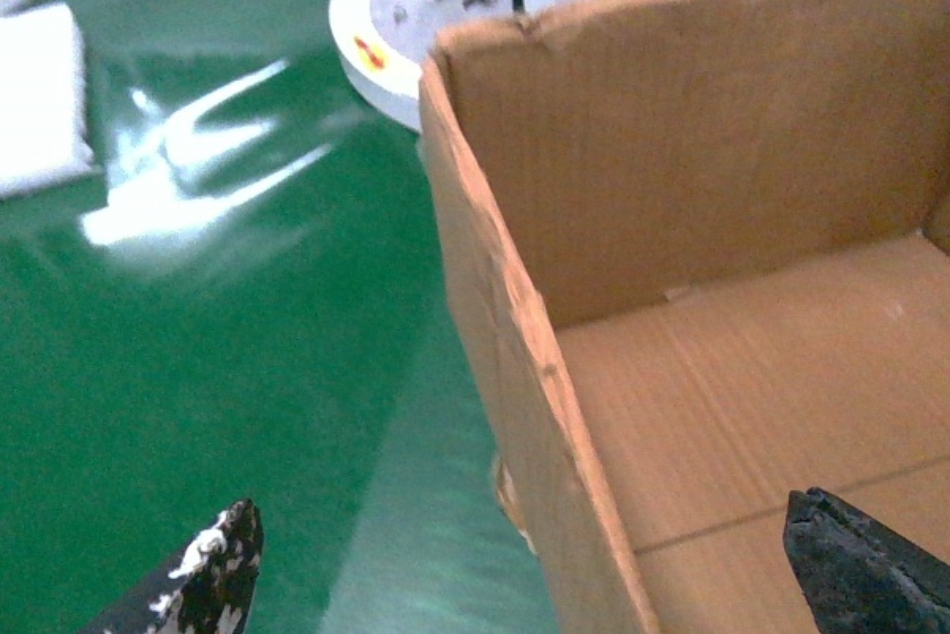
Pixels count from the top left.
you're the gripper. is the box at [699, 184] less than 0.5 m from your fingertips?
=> yes
